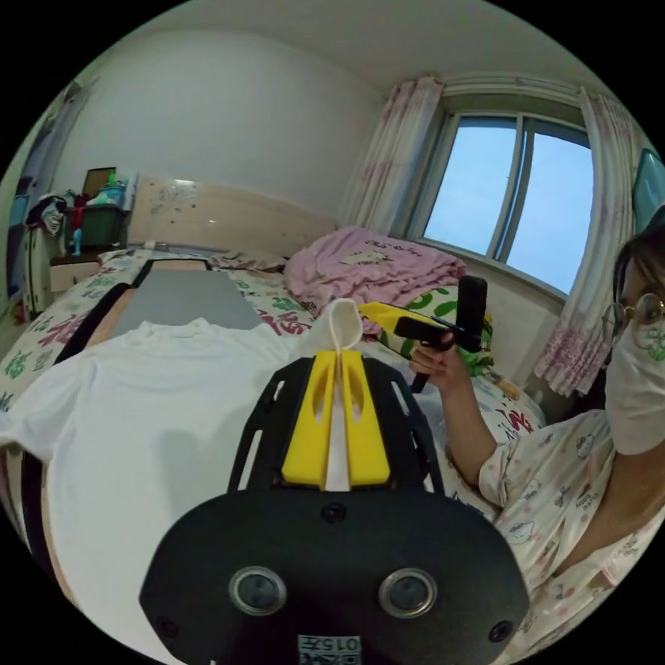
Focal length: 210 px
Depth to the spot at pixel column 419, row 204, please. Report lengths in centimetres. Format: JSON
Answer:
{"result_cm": 226}
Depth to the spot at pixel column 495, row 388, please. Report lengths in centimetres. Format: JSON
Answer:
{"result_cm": 99}
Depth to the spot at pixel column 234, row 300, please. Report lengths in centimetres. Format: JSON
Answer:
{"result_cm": 98}
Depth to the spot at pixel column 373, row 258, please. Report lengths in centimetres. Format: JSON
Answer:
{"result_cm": 133}
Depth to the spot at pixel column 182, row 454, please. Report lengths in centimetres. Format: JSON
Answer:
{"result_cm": 26}
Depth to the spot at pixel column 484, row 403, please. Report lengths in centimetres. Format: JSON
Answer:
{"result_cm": 76}
